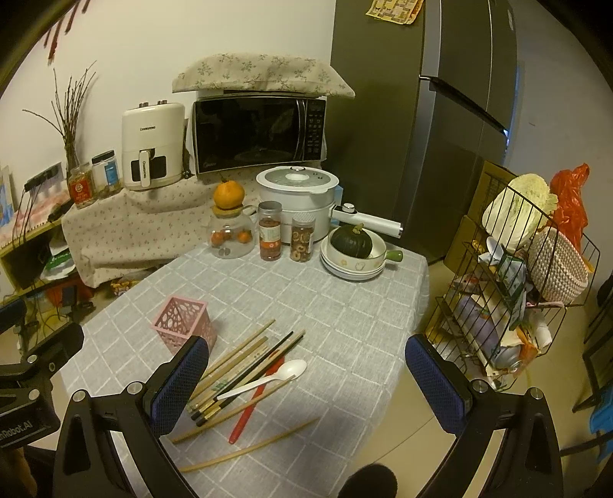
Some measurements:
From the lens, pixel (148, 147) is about 546 millimetres away.
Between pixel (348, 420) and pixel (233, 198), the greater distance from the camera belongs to pixel (233, 198).
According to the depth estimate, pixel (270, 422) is 305 millimetres from the camera.
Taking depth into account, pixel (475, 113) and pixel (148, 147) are 1189 millimetres apart.
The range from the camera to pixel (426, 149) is 601 millimetres.
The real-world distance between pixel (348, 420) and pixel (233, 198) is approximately 532 millimetres.
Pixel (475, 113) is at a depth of 599 millimetres.
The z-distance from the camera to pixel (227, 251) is 600 millimetres.
